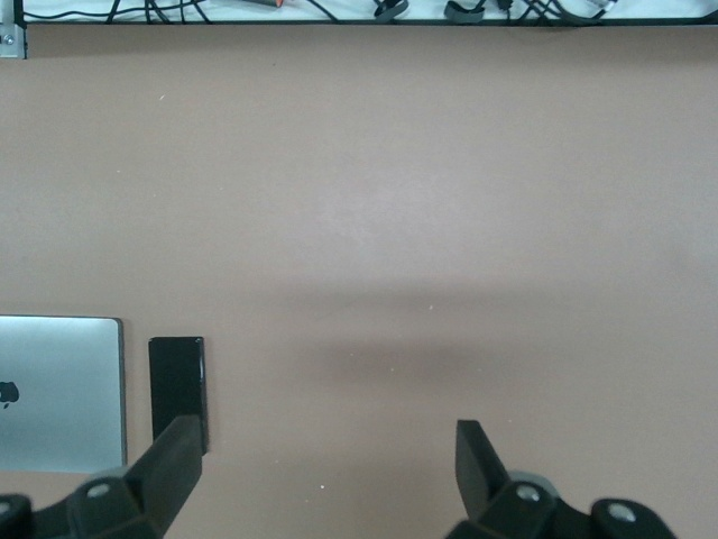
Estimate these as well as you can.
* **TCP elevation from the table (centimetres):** 38.8
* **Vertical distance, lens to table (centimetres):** 54.7
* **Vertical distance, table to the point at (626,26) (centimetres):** 0.0
